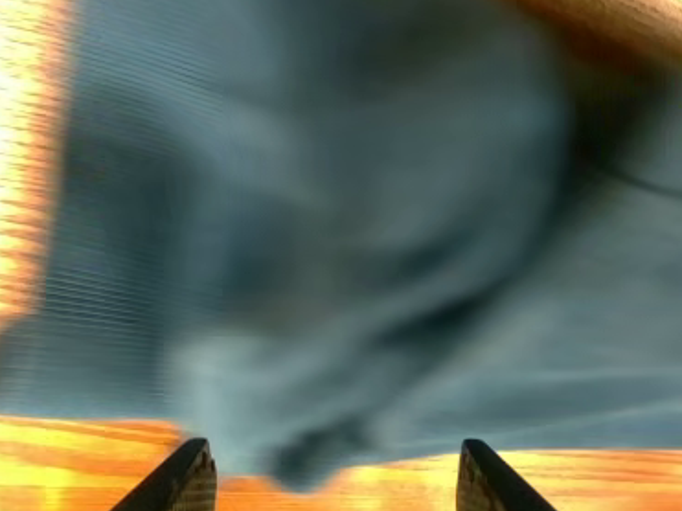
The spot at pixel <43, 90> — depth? The spot at pixel <43, 90> is at a depth of 12.8 cm.
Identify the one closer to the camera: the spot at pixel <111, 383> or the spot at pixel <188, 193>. In the depth comparison of the spot at pixel <111, 383> and the spot at pixel <188, 193>, the closer one is the spot at pixel <188, 193>.
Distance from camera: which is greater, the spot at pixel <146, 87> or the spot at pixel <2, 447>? Measured from the camera, the farther of the spot at pixel <146, 87> and the spot at pixel <2, 447> is the spot at pixel <2, 447>.
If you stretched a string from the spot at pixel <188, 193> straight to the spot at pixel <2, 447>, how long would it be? The estimated distance from the spot at pixel <2, 447> to the spot at pixel <188, 193> is 13.7 cm.
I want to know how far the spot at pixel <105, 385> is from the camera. The depth of the spot at pixel <105, 385> is 20.2 cm.
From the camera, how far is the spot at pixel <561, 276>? The spot at pixel <561, 276> is at a depth of 20.3 cm.
